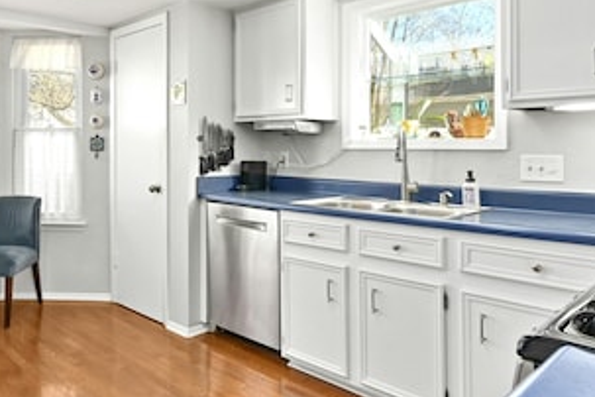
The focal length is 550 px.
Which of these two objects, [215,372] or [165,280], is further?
[165,280]

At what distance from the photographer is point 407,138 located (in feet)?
11.3

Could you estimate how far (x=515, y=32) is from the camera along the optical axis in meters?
2.61

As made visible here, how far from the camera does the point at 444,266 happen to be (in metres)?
2.59

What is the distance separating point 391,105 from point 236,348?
5.93 feet

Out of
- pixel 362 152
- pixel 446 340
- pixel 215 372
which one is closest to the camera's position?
pixel 446 340

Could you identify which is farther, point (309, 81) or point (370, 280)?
point (309, 81)

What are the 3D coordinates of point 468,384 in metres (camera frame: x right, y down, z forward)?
(0.68, 0.77, 2.55)

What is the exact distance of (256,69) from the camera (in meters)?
3.72

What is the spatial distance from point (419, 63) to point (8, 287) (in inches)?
120

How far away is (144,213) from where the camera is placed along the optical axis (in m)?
3.95

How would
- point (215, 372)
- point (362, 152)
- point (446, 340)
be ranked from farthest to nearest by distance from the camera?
point (362, 152) > point (215, 372) > point (446, 340)

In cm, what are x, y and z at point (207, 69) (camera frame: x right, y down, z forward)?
(-64, -89, 369)

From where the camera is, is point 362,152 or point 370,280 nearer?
point 370,280

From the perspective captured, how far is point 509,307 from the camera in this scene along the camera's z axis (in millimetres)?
2427

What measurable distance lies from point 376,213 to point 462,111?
3.11 feet

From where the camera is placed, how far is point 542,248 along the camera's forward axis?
7.62ft

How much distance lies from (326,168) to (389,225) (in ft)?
3.77

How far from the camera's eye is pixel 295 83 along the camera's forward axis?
3.51 meters

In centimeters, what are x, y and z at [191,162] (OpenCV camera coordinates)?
(-73, -25, 362)

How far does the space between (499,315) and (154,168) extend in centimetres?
240

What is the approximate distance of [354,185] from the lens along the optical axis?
365cm

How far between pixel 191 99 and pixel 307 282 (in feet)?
4.71
